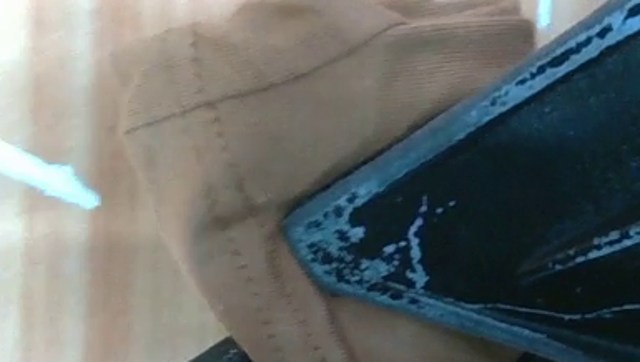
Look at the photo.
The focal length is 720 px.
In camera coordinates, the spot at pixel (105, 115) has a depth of 13 centimeters.
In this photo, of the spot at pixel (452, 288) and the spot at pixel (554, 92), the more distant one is the spot at pixel (452, 288).
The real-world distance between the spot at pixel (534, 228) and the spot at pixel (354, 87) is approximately 3 centimeters.
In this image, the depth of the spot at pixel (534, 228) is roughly 9 centimeters.
